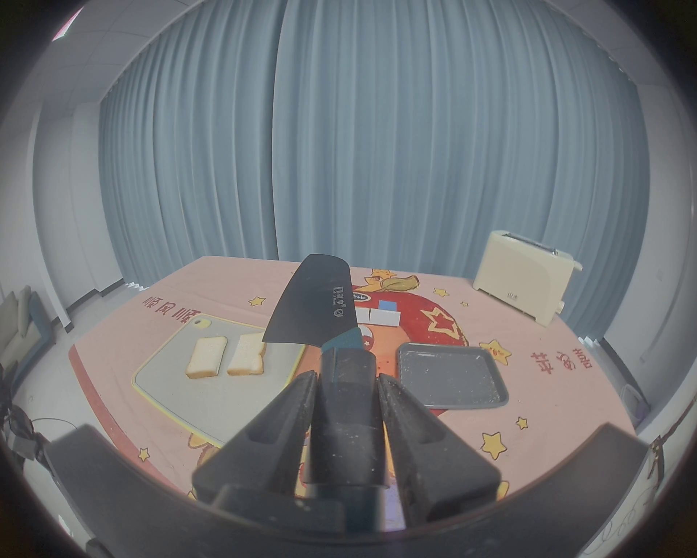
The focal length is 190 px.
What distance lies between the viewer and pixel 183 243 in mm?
1277

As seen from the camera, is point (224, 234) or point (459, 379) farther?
point (224, 234)

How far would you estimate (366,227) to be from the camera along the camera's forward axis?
1005mm

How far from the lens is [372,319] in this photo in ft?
1.10

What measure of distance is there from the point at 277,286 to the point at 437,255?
0.89m

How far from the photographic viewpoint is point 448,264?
1007mm

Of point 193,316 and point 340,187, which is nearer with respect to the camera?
point 193,316

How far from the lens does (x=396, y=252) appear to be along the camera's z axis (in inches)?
40.63

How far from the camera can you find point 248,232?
1.11 metres

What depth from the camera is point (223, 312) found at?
1.142 ft

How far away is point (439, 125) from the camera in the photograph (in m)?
0.69

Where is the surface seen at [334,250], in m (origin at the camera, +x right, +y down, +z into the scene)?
(-0.085, -0.168, 1.123)

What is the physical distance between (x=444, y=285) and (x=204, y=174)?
1.54 metres

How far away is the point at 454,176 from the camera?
810mm

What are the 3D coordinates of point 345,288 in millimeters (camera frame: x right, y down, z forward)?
(-2, 8, 143)

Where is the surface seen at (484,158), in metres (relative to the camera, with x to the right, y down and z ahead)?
(0.683, -0.599, 0.722)

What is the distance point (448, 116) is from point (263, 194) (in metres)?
1.06

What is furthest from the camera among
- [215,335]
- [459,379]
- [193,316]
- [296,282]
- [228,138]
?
[228,138]

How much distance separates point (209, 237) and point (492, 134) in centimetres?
189.9

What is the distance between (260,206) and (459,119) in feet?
3.78

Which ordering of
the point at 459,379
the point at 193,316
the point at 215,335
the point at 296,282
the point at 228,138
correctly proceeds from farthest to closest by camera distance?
the point at 228,138, the point at 193,316, the point at 215,335, the point at 459,379, the point at 296,282

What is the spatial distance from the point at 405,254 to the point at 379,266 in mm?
160

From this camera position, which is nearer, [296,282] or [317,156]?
[296,282]
